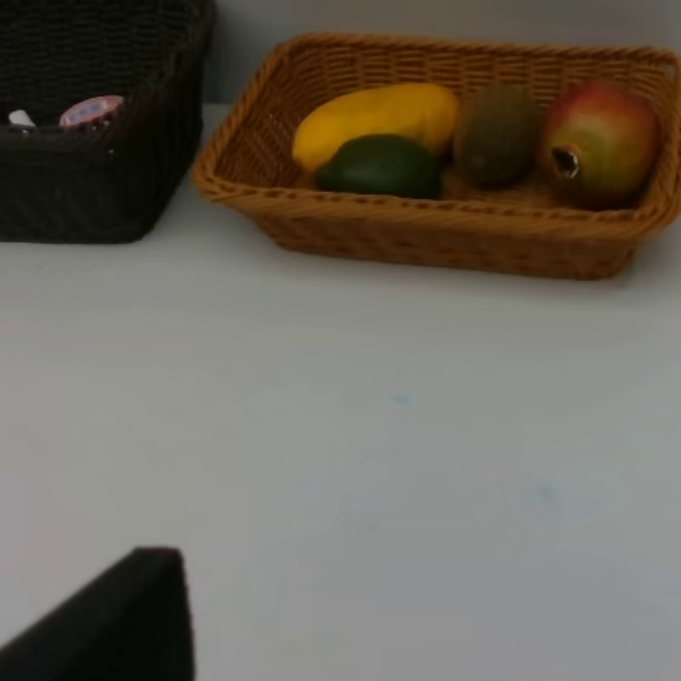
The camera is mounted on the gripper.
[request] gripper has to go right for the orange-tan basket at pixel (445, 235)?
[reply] no
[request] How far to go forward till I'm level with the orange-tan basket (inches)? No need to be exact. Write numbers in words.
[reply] seventeen inches
